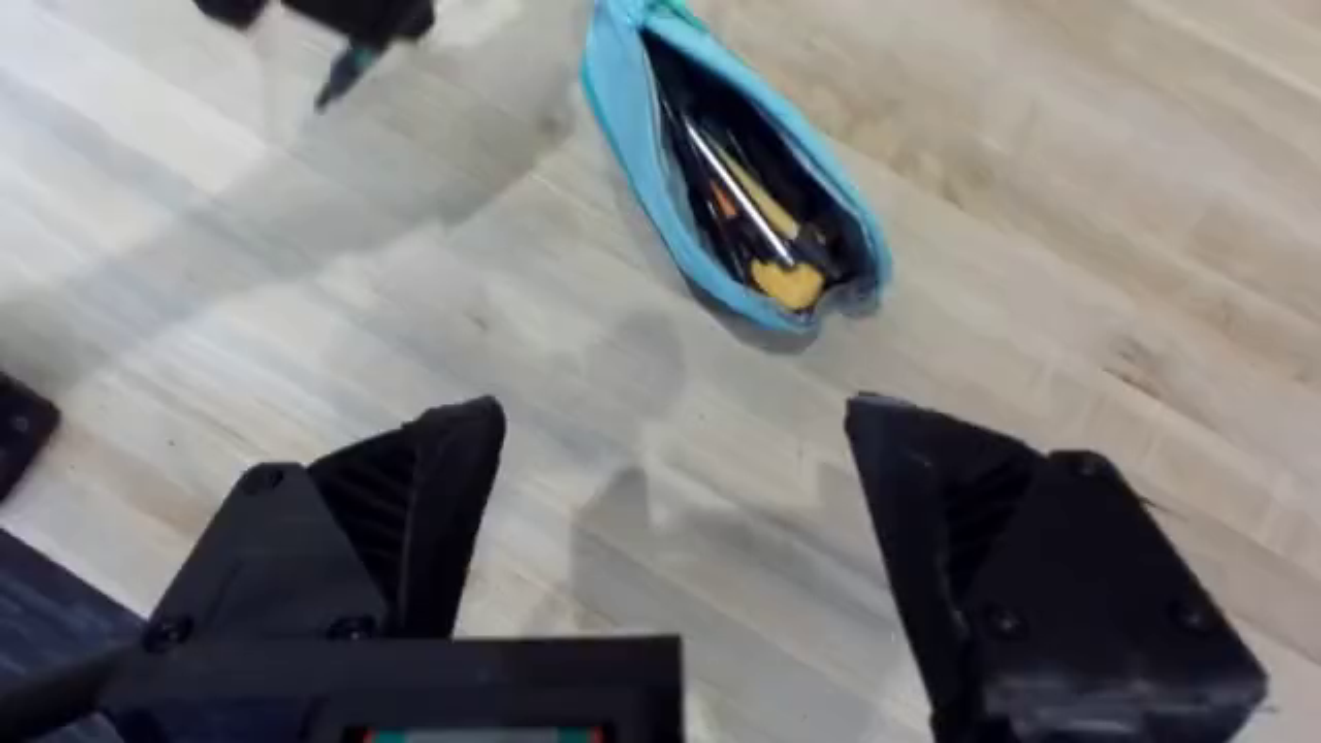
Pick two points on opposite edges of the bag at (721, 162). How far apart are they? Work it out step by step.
Real size: about 9.6 cm
Opposite edges: (649, 212), (797, 111)
Size in pixels = sqrt((797 - 649)^2 + (212 - 111)^2) = 179 px
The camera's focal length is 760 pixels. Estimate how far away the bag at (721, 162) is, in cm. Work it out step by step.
Depth = focal length * real size / size in pixels = 760 * 9.6 / 179 = 40.8 cm
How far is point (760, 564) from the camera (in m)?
0.432
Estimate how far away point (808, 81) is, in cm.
47.5
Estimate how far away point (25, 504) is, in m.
0.432
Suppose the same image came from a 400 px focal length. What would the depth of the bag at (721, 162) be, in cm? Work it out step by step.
Depth = focal length * real size / size in pixels = 400 * 9.6 / 179 = 21.5 cm
